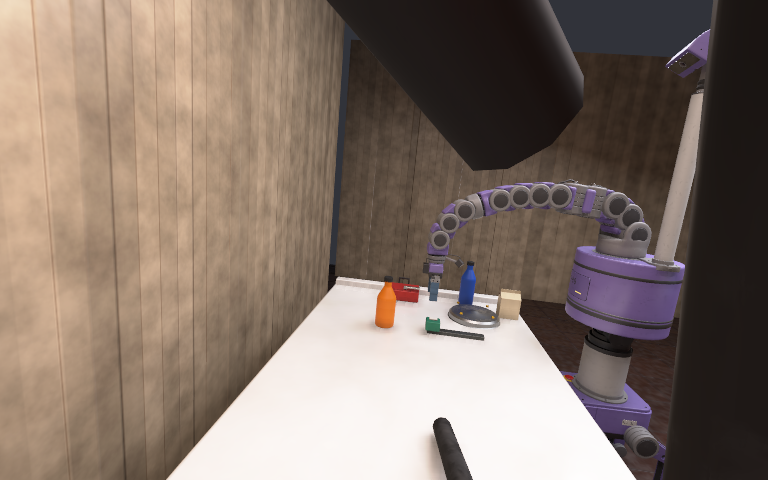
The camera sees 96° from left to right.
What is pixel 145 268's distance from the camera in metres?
0.914

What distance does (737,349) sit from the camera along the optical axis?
88 mm

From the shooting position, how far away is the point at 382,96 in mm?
3613

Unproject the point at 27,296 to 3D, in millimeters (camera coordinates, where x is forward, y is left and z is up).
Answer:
(641, 654, -104)

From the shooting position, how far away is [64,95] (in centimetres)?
66.6

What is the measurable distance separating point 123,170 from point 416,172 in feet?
10.136

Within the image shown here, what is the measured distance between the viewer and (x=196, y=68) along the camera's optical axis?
102.4cm

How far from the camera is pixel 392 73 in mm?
77

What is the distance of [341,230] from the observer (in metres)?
3.900

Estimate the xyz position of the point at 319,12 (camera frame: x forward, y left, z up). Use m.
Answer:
(1.991, 0.368, 1.296)

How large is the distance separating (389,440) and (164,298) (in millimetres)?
730

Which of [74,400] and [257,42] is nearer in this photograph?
[74,400]

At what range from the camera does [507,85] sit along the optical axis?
0.072 metres

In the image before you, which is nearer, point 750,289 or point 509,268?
point 750,289

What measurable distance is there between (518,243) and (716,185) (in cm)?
386.3

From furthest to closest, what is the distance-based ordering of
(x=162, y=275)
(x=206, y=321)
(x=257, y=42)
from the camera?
(x=257, y=42) → (x=206, y=321) → (x=162, y=275)

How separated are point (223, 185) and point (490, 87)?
1.305 metres

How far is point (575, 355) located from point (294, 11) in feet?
9.247

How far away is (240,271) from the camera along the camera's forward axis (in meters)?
1.414

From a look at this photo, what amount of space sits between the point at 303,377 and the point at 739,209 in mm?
1046

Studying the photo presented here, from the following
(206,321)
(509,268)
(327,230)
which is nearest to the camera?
(206,321)

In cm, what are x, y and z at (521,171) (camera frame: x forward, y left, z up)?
(358.0, -140.9, 70.2)

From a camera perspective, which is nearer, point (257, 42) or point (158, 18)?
point (158, 18)
